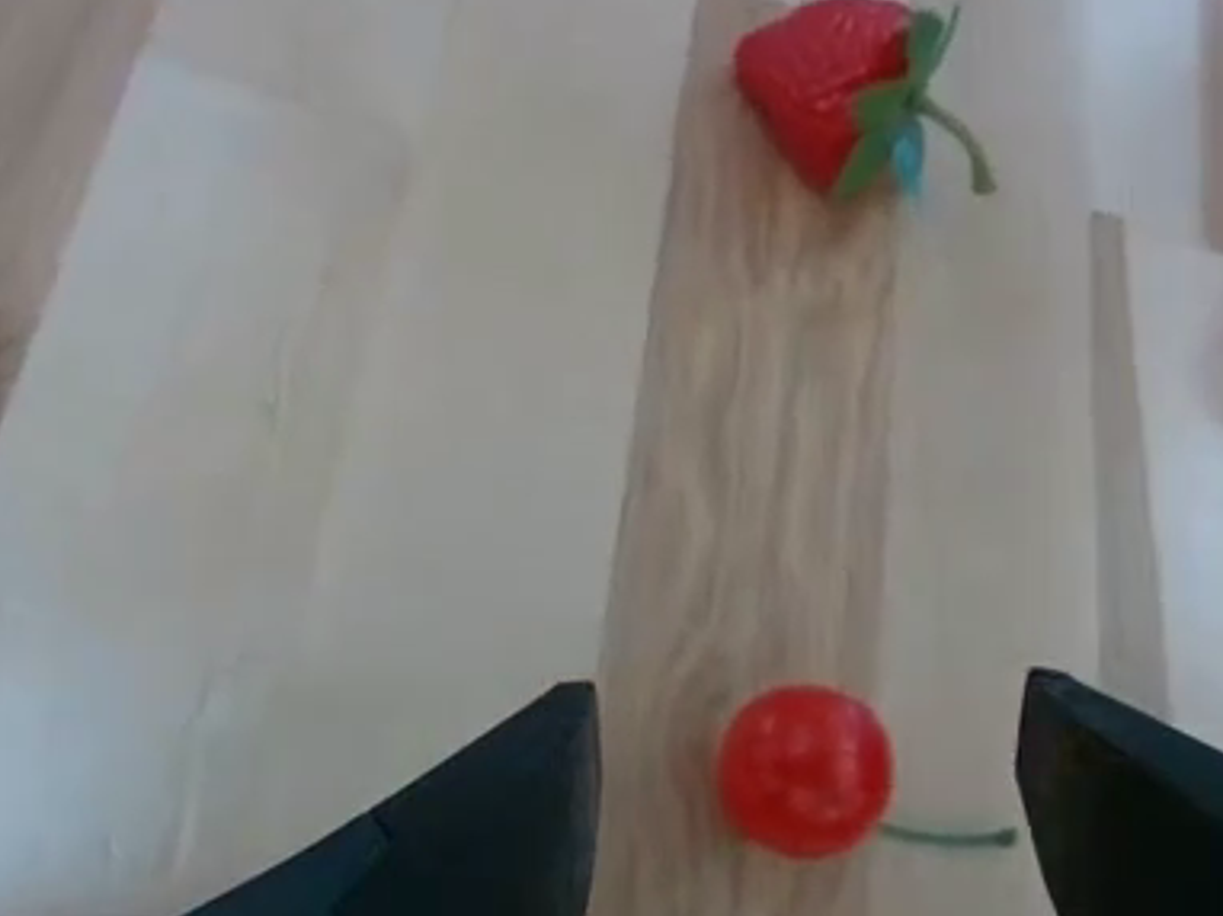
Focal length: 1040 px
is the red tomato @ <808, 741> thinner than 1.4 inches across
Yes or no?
yes

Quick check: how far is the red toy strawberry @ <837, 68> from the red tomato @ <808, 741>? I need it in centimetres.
11.4 centimetres

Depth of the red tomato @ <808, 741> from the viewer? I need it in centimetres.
14.4 centimetres

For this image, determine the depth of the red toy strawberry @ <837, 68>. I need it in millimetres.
177 millimetres

